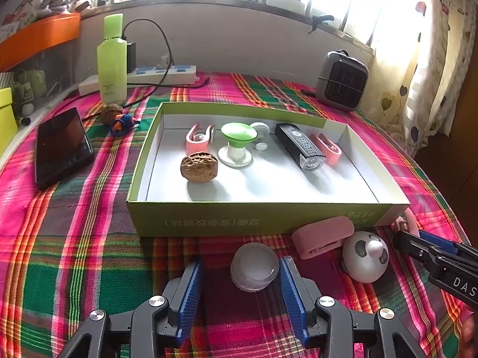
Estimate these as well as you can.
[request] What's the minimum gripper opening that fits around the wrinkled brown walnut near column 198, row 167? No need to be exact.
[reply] 3 cm or so.
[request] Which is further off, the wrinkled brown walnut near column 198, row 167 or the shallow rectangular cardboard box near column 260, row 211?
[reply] The farther one is the wrinkled brown walnut.
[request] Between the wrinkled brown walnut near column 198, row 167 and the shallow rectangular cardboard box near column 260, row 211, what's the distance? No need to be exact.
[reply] Roughly 6 cm.
